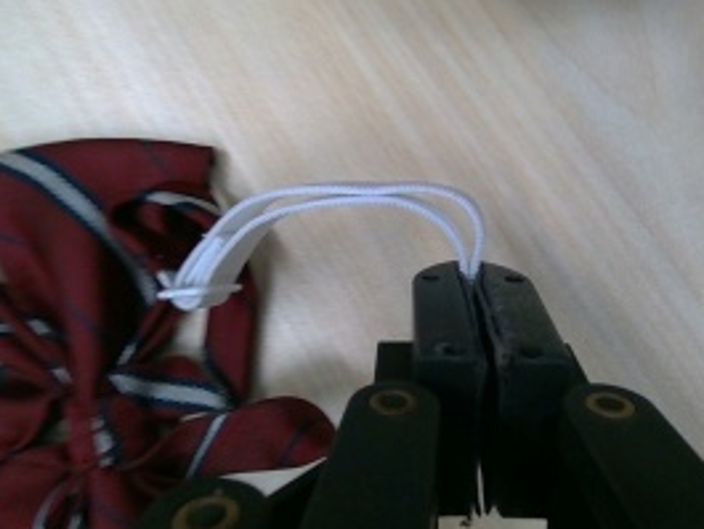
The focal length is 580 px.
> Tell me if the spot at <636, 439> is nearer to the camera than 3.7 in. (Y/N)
Y.
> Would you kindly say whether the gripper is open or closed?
Closed, or very nearly so.
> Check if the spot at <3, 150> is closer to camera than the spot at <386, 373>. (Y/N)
N.
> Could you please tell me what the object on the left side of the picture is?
It is a dark red fabric bow with white and navy stripes.
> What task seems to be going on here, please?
The gripper seems to be holding or pulling a fabric item by its white cord.
